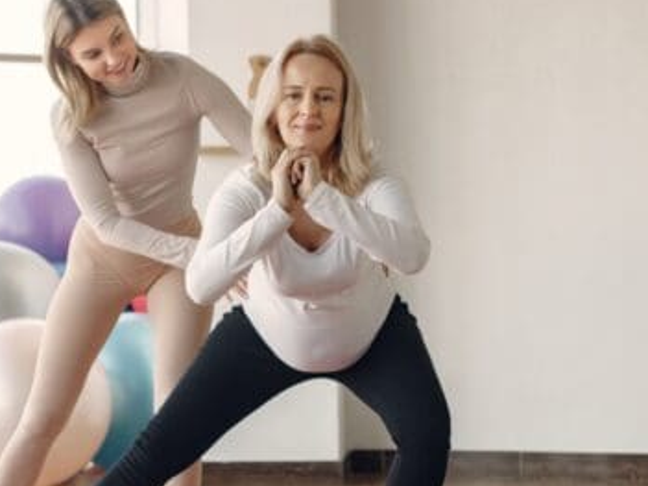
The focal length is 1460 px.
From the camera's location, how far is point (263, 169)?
287 centimetres

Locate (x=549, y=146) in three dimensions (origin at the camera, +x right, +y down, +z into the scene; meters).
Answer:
(0.80, -0.34, 5.31)

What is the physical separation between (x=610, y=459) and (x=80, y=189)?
277 centimetres

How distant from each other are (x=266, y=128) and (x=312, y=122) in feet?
0.35

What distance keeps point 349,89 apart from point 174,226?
61 centimetres

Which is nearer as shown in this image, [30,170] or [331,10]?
[331,10]

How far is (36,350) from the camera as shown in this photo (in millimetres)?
4742

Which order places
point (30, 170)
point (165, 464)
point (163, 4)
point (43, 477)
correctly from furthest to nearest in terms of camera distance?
point (30, 170) → point (163, 4) → point (43, 477) → point (165, 464)

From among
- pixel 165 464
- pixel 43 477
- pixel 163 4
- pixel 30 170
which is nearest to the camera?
pixel 165 464

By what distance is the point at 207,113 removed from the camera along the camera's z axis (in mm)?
3215

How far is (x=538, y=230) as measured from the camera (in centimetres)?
531

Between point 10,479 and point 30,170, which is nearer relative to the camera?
point 10,479

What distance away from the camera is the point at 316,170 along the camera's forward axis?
2.70 metres

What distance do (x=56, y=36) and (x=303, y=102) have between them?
0.57 m

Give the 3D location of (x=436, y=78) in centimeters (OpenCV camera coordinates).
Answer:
(41, -60, 536)

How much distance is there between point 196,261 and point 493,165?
2702 mm

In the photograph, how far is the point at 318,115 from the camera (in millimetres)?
2835

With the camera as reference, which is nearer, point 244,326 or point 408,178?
point 244,326

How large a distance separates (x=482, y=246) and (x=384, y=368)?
2548mm

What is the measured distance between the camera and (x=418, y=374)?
2816 mm

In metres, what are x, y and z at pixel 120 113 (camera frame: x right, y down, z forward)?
(-0.44, -0.28, 3.15)

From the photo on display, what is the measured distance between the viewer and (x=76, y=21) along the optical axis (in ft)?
9.81

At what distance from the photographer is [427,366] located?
9.33 ft
